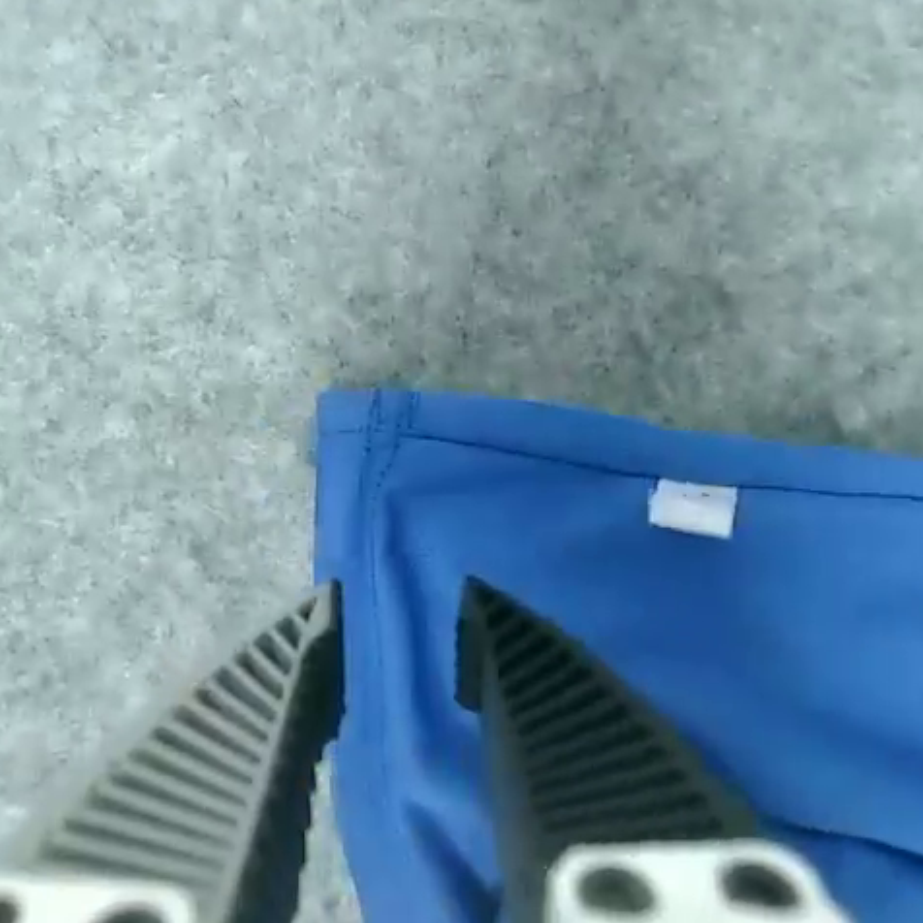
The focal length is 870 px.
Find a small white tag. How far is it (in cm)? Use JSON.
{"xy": [693, 509], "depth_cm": 15.5}
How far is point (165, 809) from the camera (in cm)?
8.6
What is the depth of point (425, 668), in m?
0.156
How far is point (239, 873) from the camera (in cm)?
7.8
